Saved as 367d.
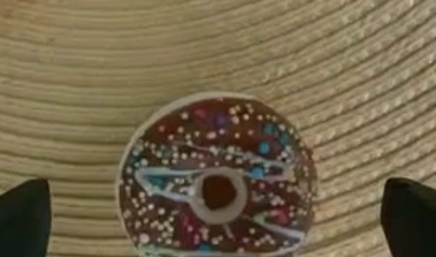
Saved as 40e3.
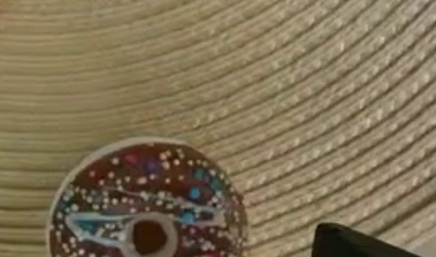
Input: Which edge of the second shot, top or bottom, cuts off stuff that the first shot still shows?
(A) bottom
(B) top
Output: (A)
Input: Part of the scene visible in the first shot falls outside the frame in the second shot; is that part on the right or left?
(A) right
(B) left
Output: (B)
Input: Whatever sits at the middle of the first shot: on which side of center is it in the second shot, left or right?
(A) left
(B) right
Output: (A)
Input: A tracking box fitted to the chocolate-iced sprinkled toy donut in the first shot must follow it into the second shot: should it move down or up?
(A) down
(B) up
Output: (A)
